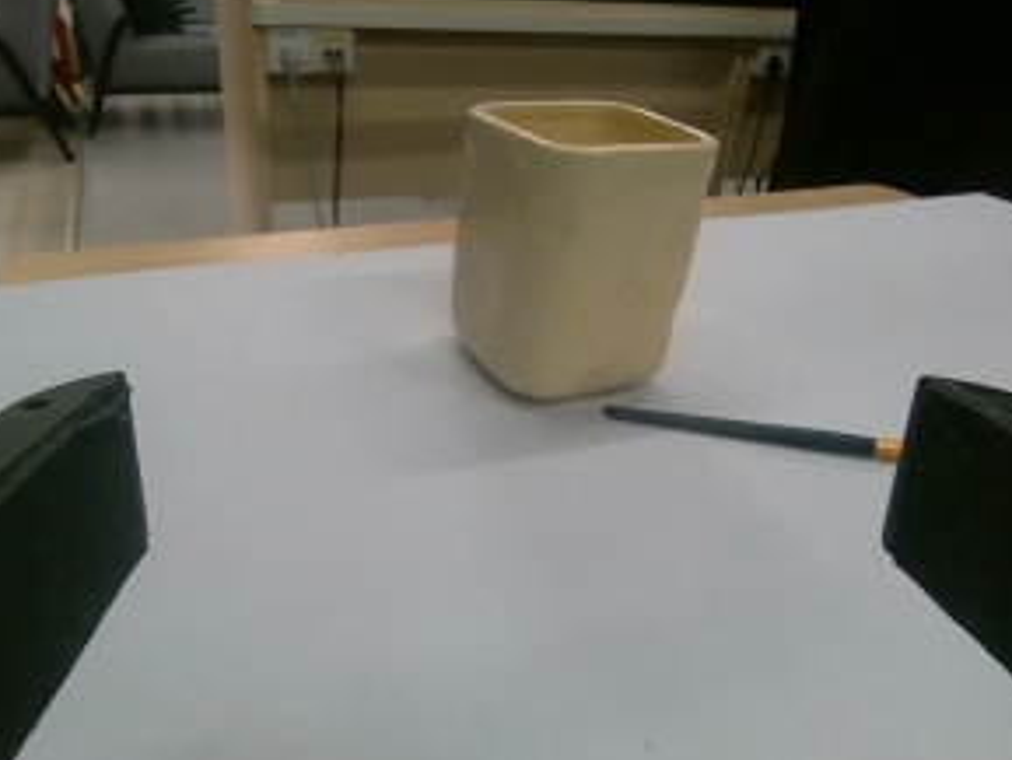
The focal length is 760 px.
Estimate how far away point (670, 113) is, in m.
1.916
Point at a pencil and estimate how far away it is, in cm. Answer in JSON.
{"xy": [775, 436], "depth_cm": 31.8}
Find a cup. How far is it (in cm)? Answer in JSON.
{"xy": [586, 173], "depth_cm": 27.4}
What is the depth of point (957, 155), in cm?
119.6
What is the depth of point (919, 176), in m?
1.279
